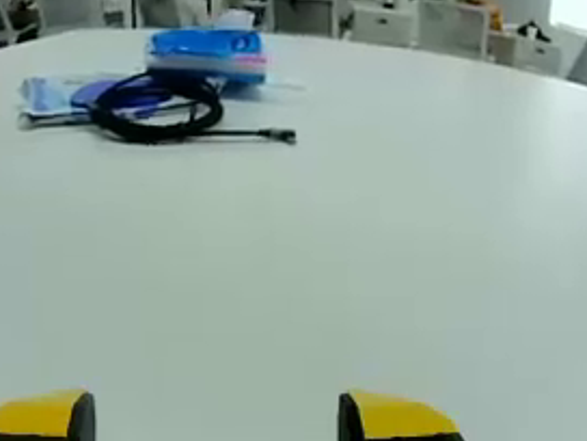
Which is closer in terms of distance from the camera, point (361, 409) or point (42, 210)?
point (361, 409)

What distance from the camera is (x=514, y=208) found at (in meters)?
0.322

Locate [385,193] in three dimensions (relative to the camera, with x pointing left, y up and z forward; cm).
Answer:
(-6.6, 1.8, 32.1)

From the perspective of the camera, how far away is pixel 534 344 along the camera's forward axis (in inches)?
7.62

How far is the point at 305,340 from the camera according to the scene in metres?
0.187

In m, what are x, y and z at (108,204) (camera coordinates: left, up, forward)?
(0.114, 0.010, 0.268)

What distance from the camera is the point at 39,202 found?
261 mm

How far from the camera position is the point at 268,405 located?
0.155m

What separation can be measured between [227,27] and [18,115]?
0.267 meters

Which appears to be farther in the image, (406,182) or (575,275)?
(406,182)

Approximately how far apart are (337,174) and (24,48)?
919 mm

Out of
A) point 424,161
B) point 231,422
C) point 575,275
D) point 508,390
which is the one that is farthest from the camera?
point 424,161

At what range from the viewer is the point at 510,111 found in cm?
61.7

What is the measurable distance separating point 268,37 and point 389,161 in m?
0.798

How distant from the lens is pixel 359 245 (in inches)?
10.12

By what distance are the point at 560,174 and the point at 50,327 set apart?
44.6 centimetres

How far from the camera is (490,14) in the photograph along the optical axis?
9.786ft
